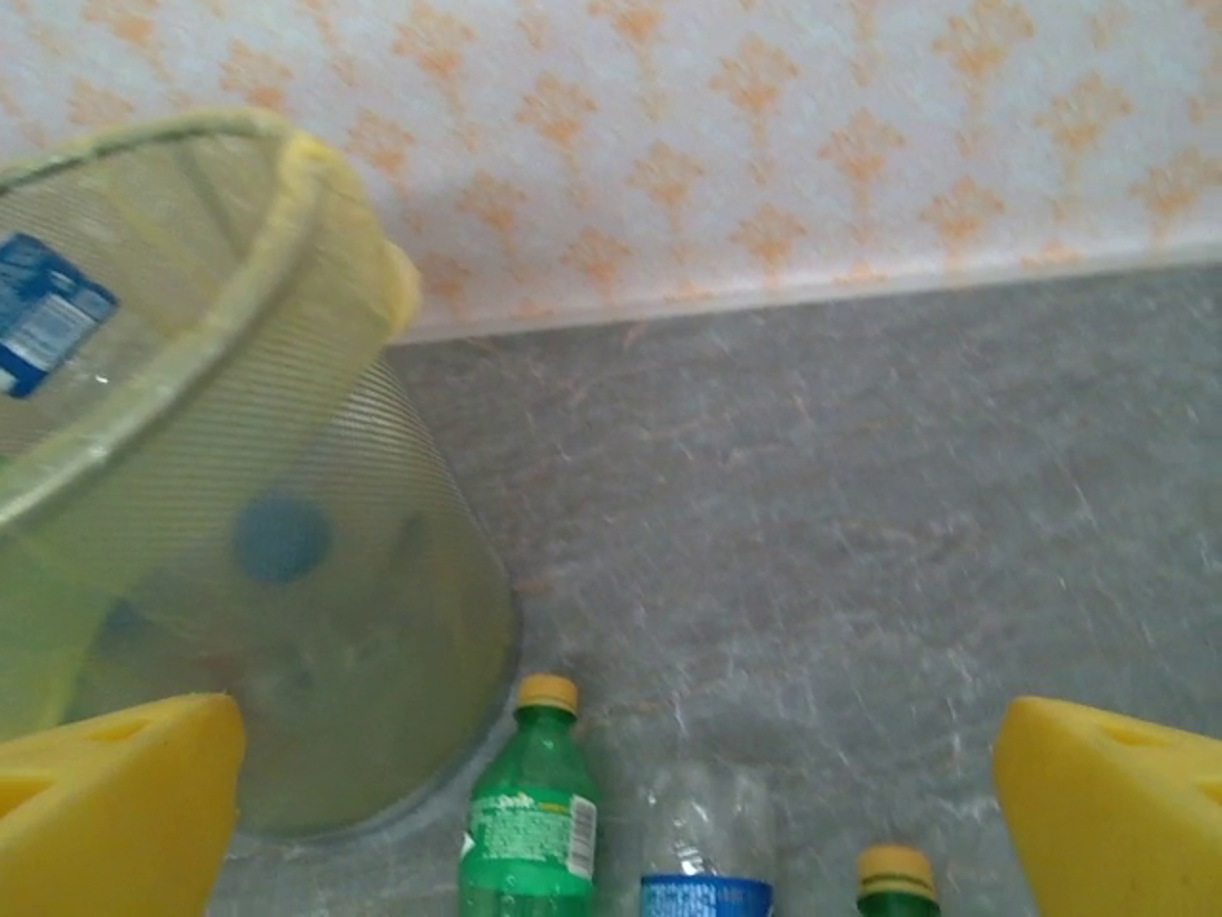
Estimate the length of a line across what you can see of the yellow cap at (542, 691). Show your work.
Actual size ≈ 2.9 cm
Edge pixels: (520, 688), (577, 696)
Size in pixels = √((577 - 520)² + (696 - 688)²) = 58 px
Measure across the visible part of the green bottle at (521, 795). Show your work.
Actual size ≈ 5.6 cm
Edge pixels: (472, 795), (596, 795)
Size in pixels = 596 - 472 = 124 px
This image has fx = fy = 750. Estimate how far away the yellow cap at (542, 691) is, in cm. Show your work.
Distance from the camera = focal length × actual size / size in pixels = 750 × 2.9 / 58 = 37.5 cm
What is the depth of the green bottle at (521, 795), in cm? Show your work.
Distance from the camera = focal length × actual size / size in pixels = 750 × 5.6 / 124 = 33.9 cm
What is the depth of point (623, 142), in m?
0.551
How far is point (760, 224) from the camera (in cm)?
58.8
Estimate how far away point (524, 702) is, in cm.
37.5
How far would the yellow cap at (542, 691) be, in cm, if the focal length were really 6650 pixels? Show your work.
Distance from the camera = focal length × actual size / size in pixels = 6650 × 2.9 / 58 = 332.5 cm
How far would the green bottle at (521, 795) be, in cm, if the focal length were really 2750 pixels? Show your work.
Distance from the camera = focal length × actual size / size in pixels = 2750 × 5.6 / 124 = 124.2 cm
